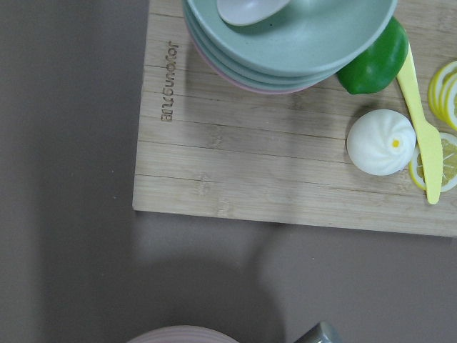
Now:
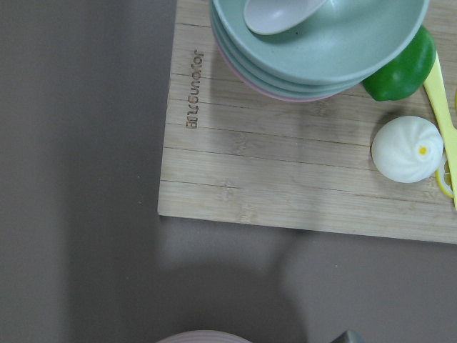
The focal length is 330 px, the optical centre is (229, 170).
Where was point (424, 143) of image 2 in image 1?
[397, 136]
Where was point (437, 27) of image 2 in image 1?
[410, 21]
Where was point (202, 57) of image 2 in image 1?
[177, 48]
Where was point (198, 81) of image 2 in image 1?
[172, 72]
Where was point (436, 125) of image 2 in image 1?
[409, 118]
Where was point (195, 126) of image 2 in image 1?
[170, 119]
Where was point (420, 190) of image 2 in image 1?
[394, 182]
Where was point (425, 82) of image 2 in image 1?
[398, 76]
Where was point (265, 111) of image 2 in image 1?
[242, 104]
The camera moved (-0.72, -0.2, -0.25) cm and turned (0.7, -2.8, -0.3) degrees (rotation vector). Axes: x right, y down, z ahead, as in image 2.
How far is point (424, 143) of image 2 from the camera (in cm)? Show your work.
Same point in image 1: (397, 136)
Lens distortion: small
Without the rotation = (397, 136) rotated by (-0.7, 2.8, 0.3) degrees = (418, 140)
Disparity in x = 418 - 424 = -6 px, too small to triangulate
Estimated depth ~ 27.9 cm
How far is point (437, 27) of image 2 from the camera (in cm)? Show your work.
Same point in image 1: (410, 21)
Lens distortion: small
Without the rotation = (410, 21) rotated by (-0.7, 2.8, 0.3) degrees = (431, 23)
Disparity in x = 431 - 437 = -6 px, too small to triangulate
Estimated depth ~ 30.8 cm
